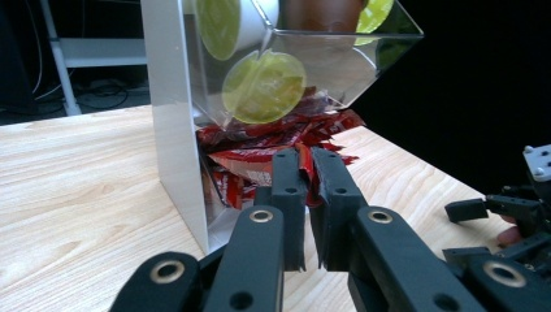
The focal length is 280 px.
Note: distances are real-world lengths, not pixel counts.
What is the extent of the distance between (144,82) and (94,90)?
326mm

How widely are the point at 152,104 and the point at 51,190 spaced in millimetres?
142

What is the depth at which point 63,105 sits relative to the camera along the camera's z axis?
1.524m

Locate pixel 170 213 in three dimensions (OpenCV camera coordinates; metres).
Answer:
(-0.106, 0.058, 0.285)

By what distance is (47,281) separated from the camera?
0.213 metres

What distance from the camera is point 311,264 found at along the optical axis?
26.4 cm

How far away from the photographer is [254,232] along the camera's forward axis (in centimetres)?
6.6

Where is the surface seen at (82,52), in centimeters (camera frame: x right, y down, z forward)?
(-99.6, -53.4, 144.0)

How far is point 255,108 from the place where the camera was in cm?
18.1

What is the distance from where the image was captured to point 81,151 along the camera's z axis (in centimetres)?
33.9

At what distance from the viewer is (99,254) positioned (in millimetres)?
237

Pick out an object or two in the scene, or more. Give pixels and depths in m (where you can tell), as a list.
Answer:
- dispenser (170, 130): 0.241 m
- red sachet (306, 161)

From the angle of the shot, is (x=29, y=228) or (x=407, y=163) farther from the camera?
(x=407, y=163)

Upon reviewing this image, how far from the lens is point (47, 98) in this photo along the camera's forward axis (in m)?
1.548

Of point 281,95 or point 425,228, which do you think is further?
point 425,228

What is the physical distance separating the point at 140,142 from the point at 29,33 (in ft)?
5.044

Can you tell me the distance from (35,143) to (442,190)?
533 millimetres

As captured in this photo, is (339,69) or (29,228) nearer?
(339,69)
